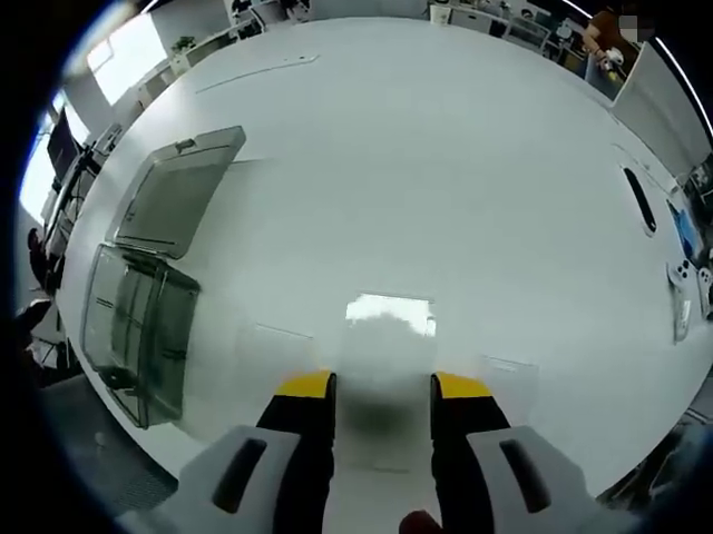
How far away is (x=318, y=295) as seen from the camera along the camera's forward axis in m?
0.14

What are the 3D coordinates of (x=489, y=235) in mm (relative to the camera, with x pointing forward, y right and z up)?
(150, 80, 25)

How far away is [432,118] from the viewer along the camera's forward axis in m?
0.19

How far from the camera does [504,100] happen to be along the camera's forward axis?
220mm

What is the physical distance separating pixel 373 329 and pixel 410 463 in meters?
0.09

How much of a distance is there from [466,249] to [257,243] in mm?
143

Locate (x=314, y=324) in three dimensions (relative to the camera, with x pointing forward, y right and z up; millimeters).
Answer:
(132, -35, -31)

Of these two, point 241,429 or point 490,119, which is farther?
point 490,119

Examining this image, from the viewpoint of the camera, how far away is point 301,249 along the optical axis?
148 mm

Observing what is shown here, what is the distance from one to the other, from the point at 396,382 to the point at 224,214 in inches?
7.05

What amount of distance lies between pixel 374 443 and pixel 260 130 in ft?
0.95

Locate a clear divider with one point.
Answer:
(384, 345)

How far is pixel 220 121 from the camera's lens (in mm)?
214

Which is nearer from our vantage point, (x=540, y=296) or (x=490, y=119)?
(x=540, y=296)

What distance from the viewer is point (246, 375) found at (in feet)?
0.40

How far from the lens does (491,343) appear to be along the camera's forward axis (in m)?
0.13

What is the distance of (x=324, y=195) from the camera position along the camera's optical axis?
0.531ft

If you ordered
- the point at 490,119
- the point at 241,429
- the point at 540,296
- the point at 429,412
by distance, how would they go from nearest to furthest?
the point at 241,429 → the point at 429,412 → the point at 540,296 → the point at 490,119
